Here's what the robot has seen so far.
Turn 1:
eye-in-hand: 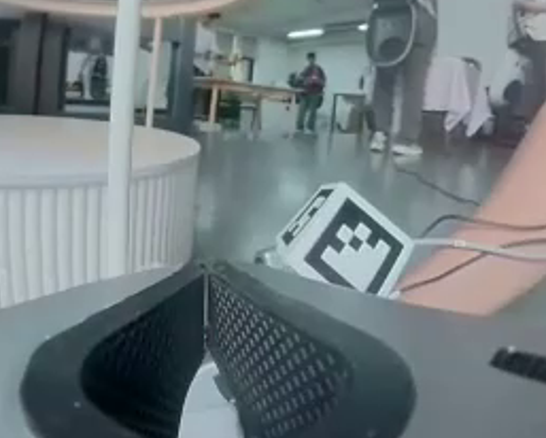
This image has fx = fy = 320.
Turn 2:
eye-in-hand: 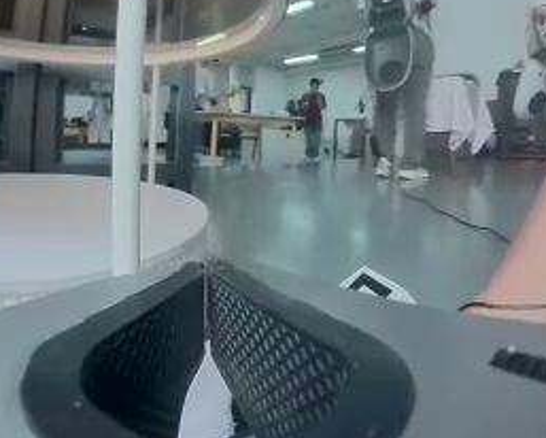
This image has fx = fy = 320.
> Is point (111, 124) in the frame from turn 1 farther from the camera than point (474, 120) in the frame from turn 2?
No
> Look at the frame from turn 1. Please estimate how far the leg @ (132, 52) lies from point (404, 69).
About 208.7 cm
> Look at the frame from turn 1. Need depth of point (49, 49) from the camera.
About 52.1 cm
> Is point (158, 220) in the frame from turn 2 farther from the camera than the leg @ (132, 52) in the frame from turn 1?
Yes
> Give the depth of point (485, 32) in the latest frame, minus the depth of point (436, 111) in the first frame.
160.0 cm
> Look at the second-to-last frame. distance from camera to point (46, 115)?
About 57.8 cm
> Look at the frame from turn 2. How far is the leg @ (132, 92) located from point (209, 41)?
About 44.6 cm
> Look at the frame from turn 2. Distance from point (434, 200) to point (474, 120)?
About 98.3 cm
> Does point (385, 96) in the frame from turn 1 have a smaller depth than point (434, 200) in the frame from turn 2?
No
